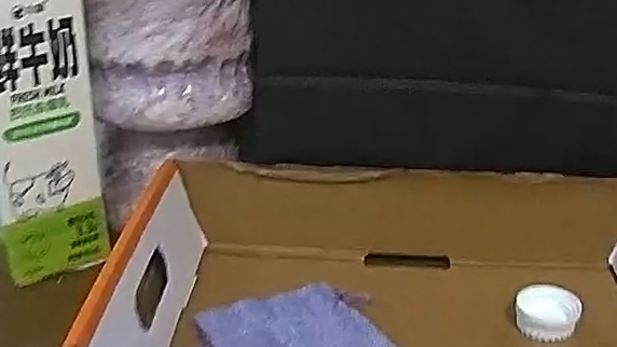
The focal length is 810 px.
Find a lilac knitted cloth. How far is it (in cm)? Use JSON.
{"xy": [313, 333], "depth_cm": 46.2}
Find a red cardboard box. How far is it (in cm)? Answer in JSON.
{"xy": [439, 250], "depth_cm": 54.9}
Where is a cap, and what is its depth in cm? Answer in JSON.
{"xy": [547, 314], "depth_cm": 46.8}
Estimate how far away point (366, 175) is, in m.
0.528
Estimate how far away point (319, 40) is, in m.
0.512
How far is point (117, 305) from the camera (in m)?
0.393
